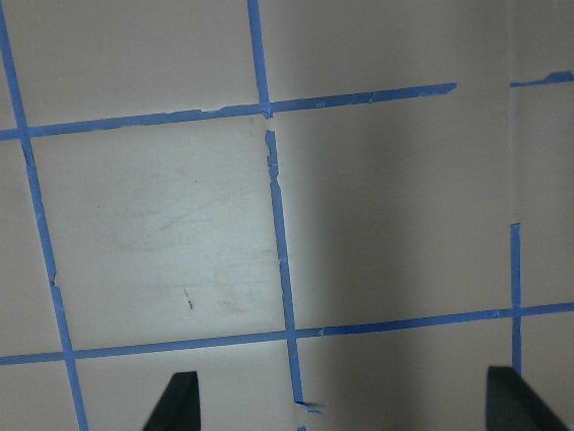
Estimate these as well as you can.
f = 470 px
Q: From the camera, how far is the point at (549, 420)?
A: 0.111 m
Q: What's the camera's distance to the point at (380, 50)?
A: 0.446 m
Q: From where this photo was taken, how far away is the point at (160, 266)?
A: 0.497 m
